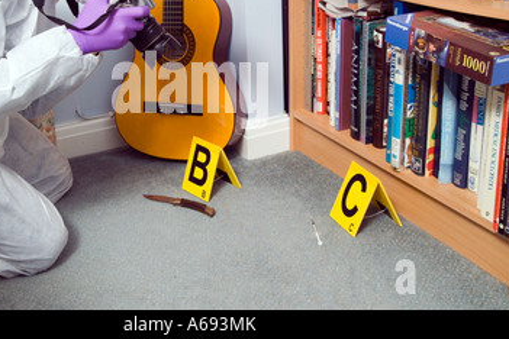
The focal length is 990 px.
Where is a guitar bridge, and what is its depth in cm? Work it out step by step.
Location: (174, 109)
Edge pixels: (145, 107), (202, 110)
Span in pixels = √((202 - 145)² + (110 - 107)²) = 57 px
Real span ≈ 15.3 cm
Depth = focal length · real span / span in pixels = 990 · 15.3 / 57 = 265.7 cm
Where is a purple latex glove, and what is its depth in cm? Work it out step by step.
Location: (108, 28)
Edge pixels: (73, 36), (148, 10)
Span in pixels = √((148 - 73)² + (36 - 10)²) = 79 px
Real span ≈ 17.5 cm
Depth = focal length · real span / span in pixels = 990 · 17.5 / 79 = 219.3 cm
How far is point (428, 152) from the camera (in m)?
2.23
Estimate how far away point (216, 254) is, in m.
2.25
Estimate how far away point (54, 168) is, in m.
2.54
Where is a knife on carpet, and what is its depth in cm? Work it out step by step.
Location: (183, 203)
Edge pixels: (142, 194), (213, 210)
Span in pixels = √((213 - 142)² + (210 - 194)²) = 73 px
Real span ≈ 17.8 cm
Depth = focal length · real span / span in pixels = 990 · 17.8 / 73 = 241.4 cm
